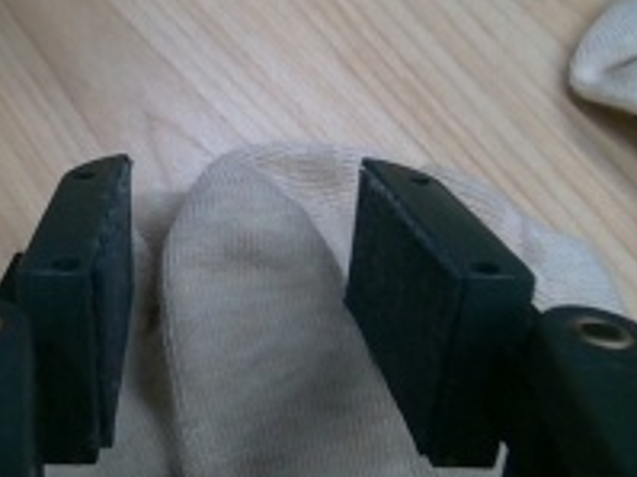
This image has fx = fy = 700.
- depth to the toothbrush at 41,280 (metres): Not in frame
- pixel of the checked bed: No checked bed in view
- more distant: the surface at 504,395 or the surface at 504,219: surface at 504,219
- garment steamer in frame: 0
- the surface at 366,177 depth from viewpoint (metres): 0.093
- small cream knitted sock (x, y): 280,337
